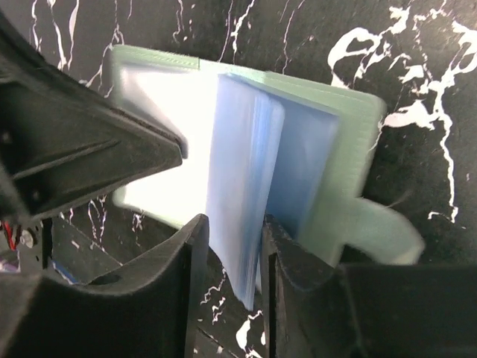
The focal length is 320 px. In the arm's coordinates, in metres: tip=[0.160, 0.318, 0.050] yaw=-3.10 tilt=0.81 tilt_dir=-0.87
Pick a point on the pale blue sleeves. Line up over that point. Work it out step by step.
Pale blue sleeves: pixel (245, 186)
Going straight down, the gripper lands at: (242, 214)
Offset right in the image ≈ 0.002 m
Offset up in the image ≈ 0.014 m
Image right, in the arm's axes = (cos(yaw), sin(yaw)) = (cos(-3.10), sin(-3.10)) = (-0.999, -0.042)
Image up, in the arm's axes = (-sin(yaw), cos(yaw)) = (0.042, -0.999)
Move = offset right × image right + offset up × image up = 0.002 × (-0.999, -0.042) + 0.014 × (0.042, -0.999) = (-0.001, -0.014) m
Goal = tip + move = (0.160, 0.318) + (-0.001, -0.014) = (0.159, 0.304) m
Distance to move = √((-0.001)² + (-0.014)²) = 0.014 m
Lined up to begin with (within 0.02 m)? 0.014 < 0.02, so yes
